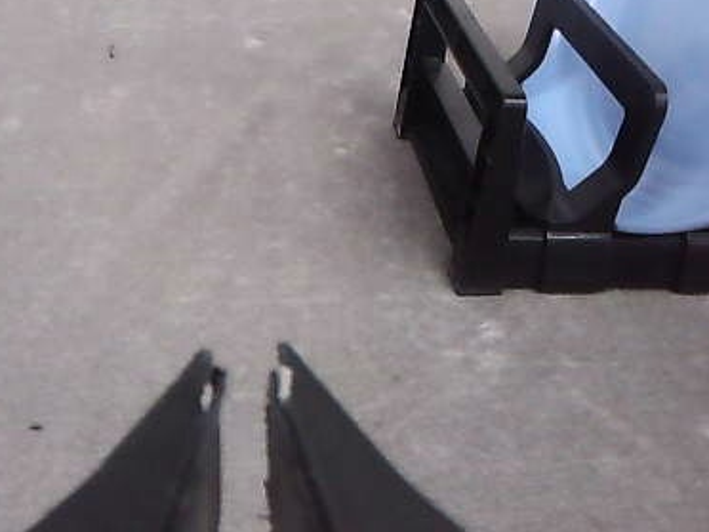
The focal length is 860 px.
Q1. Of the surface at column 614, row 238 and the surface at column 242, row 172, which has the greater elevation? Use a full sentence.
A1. Of the surface at column 614, row 238 and the surface at column 242, row 172, the surface at column 614, row 238 is higher.

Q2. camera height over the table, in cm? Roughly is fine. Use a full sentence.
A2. The lens's height over the table is 21cm.

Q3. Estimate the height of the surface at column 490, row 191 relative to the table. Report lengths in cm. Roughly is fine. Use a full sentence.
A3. Relative to the table, the height of the surface at column 490, row 191 is 4cm.

